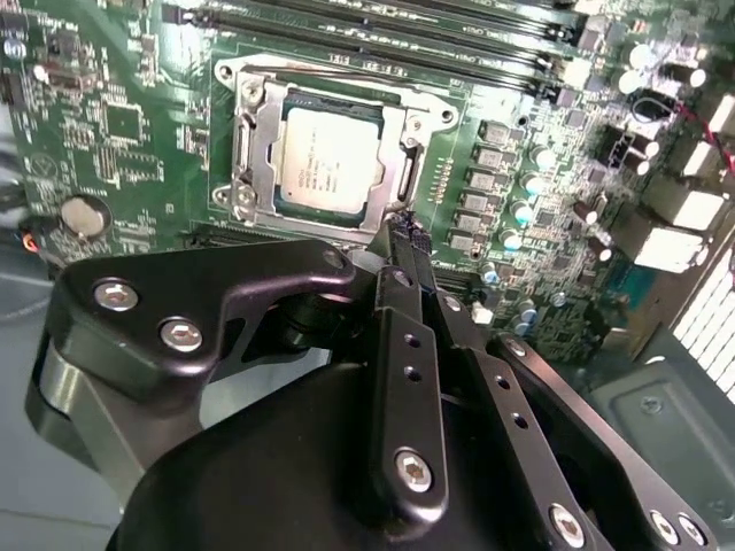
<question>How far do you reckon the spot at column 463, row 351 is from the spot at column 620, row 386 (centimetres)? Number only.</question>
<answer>13.5</answer>
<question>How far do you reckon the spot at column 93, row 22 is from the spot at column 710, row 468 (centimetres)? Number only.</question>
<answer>28.5</answer>
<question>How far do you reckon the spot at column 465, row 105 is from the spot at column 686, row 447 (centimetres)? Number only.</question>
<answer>15.6</answer>
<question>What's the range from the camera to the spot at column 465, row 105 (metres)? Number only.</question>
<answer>0.191</answer>
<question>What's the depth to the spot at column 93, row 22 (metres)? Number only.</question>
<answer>0.181</answer>
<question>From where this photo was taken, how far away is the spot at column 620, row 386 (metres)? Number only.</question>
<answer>0.197</answer>
